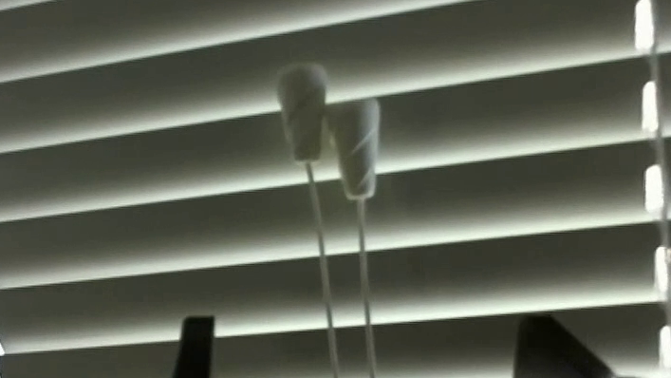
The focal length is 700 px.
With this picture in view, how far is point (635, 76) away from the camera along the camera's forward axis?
18.2cm

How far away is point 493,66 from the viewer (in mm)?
185

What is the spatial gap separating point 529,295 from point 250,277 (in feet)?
0.243

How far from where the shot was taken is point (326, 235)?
7.50 inches

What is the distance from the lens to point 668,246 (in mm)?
183

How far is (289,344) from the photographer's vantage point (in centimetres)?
19.4

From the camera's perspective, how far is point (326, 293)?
189mm

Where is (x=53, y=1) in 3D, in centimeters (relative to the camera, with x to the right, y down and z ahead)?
(-8.0, -5.3, 19.4)

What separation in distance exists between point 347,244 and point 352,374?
37 mm

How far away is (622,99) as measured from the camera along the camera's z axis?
18.2 cm

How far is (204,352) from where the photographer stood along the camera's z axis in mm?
136

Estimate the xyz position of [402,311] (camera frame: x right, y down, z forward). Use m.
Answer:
(0.018, 0.033, 0.189)

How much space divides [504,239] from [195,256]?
0.084 meters

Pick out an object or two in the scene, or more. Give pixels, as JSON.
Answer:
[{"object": "cords", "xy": [368, 316]}]

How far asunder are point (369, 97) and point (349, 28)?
1.9 centimetres
